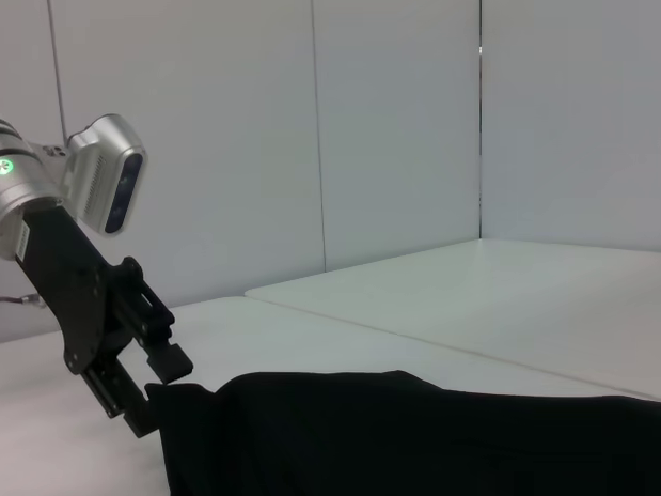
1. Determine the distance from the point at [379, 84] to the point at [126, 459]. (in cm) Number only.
80.1
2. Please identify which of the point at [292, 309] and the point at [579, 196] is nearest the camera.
point at [292, 309]
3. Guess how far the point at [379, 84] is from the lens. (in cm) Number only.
108.4
